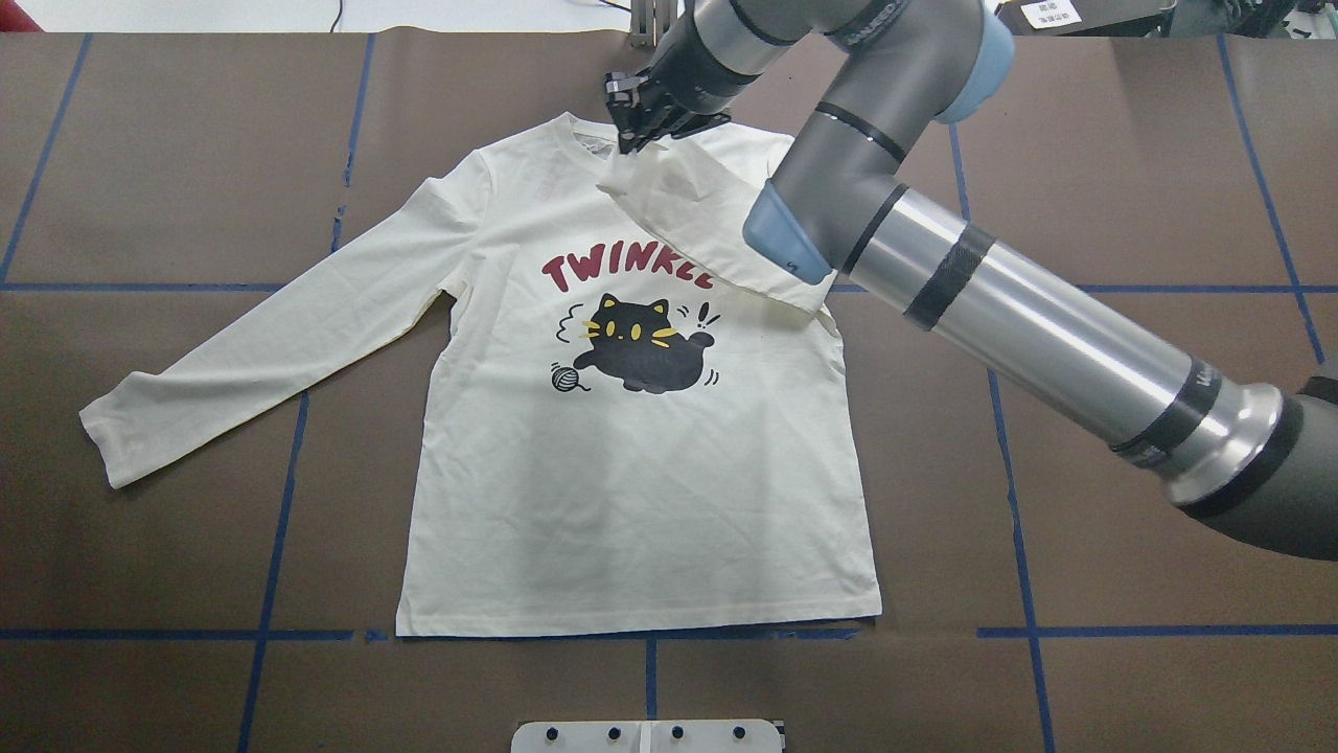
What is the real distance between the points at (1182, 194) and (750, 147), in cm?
56.6
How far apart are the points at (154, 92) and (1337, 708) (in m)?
1.570
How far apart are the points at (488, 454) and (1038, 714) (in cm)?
63.3
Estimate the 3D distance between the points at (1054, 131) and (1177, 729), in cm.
72.8
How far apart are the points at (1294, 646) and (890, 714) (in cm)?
43.6
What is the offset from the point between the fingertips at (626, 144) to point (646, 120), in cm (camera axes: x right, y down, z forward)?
2.2, 0.1, -6.9
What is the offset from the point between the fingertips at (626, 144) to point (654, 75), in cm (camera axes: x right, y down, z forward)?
3.1, -1.5, -12.6
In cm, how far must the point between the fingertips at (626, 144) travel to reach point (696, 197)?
14.1
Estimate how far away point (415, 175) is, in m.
0.946
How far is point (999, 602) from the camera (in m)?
0.768
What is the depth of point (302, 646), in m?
0.749
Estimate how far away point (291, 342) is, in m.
0.865
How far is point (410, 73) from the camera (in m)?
1.007
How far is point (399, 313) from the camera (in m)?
0.884
